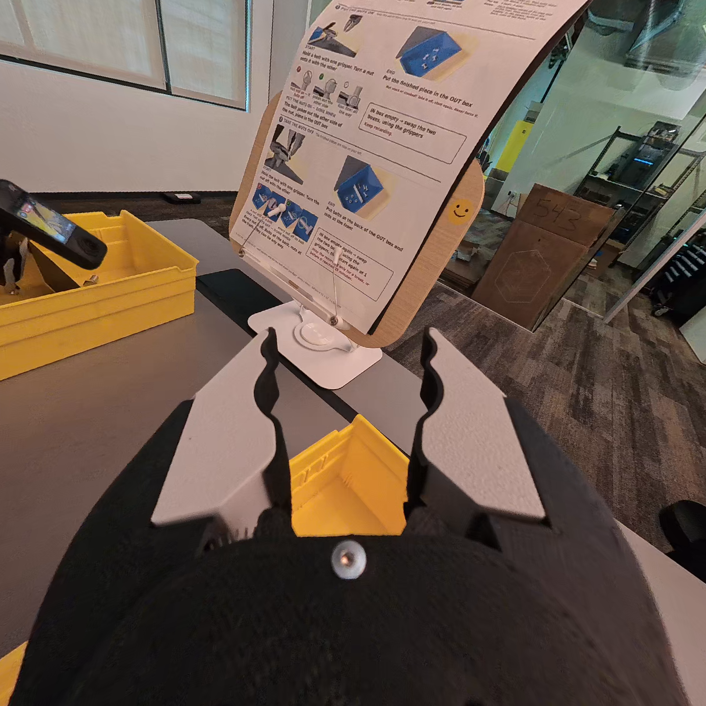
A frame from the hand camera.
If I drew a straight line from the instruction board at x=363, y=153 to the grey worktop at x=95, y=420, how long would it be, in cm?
44.2 cm
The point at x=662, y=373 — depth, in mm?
2514 mm
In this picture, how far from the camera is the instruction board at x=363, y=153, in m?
0.347 m
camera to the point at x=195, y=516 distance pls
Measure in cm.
6.1 cm
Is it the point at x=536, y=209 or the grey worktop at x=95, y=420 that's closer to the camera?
The grey worktop at x=95, y=420
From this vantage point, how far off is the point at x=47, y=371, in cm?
37.7 cm
